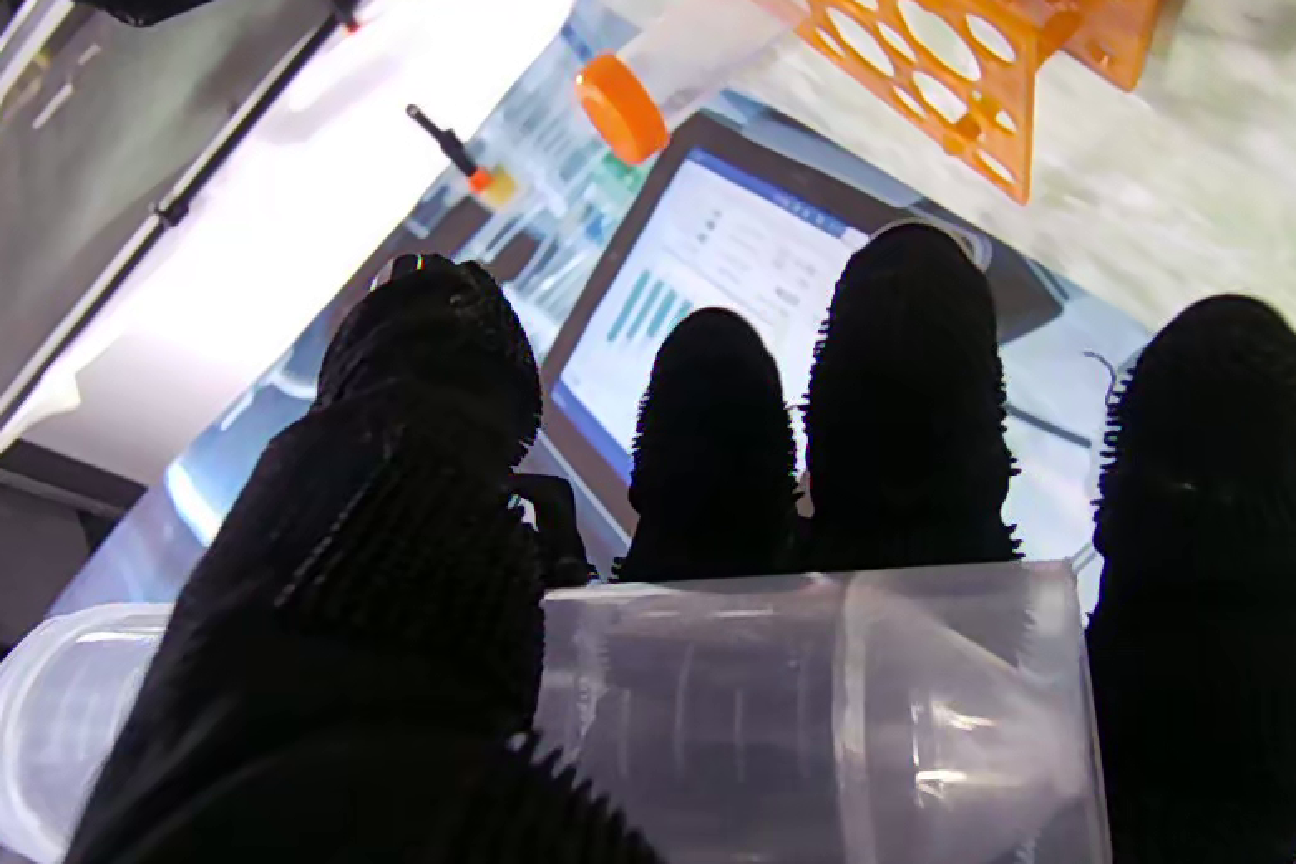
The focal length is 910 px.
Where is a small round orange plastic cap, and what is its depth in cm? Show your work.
Location: (619, 105)
Edge pixels: (589, 61), (652, 155)
Apparent span = √((652 − 589)² + (155 − 61)²) = 113 px
Real span ≈ 3.3 cm
Depth = focal length × real span / apparent span = 910 × 3.3 / 113 = 26.6 cm
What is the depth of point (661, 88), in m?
0.280
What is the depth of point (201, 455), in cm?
119.2
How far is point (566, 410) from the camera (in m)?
0.885
